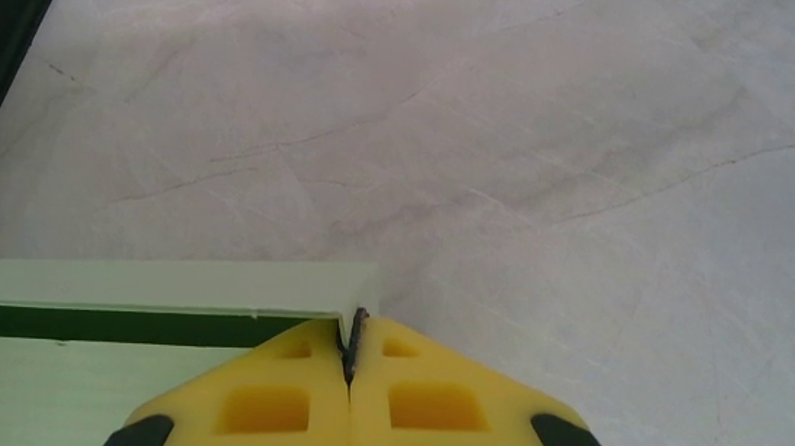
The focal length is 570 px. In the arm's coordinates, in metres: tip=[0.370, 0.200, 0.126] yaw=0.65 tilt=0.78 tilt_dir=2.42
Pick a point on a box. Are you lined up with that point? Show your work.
Box: pixel (18, 361)
Where the gripper would land if lowered vertically: (413, 333)
Gap right in the picture ≈ -0.075 m
Gap up in the picture ≈ -0.003 m
Picture right, in the arm's axes = (cos(yaw), sin(yaw)) = (cos(0.65), sin(0.65)) = (0.796, 0.605)
Picture up, in the arm's axes = (-sin(yaw), cos(yaw)) = (-0.605, 0.796)
Move = gap right · picture right + gap up · picture up = -0.075 · (0.796, 0.605) + (-0.003) · (-0.605, 0.796) = (-0.058, -0.048) m
Goal = tip + move = (0.370, 0.200) + (-0.058, -0.048) = (0.312, 0.152) m
Distance to move = √((-0.058)² + (-0.048)²) = 0.075 m
Lined up (within 0.02 m)? 0.075 ≥ 0.02, so no
